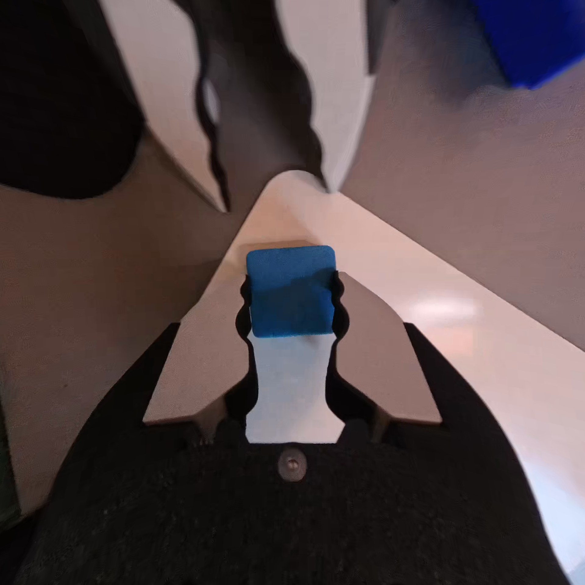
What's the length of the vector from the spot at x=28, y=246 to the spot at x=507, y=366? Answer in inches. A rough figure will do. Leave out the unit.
13
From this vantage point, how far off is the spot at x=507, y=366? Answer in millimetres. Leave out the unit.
159
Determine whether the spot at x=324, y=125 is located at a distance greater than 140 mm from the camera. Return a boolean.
False
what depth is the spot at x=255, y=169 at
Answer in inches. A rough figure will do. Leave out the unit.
6
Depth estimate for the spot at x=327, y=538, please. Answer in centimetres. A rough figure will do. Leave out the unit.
4
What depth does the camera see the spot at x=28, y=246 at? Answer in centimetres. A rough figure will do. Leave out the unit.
16
